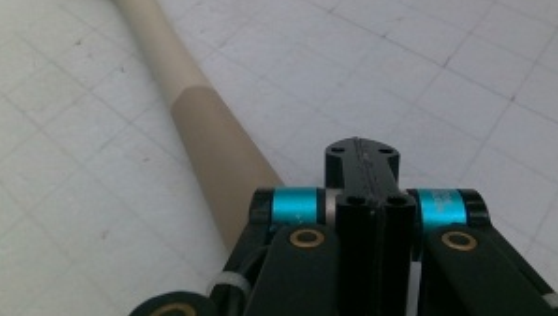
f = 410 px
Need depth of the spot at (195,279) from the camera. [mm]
110 millimetres
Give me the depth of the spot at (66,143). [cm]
13.9 centimetres
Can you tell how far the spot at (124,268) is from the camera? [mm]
114 millimetres
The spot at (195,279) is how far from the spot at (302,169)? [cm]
4.2 centimetres
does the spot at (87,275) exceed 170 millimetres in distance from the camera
no
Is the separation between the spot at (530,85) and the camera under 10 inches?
yes
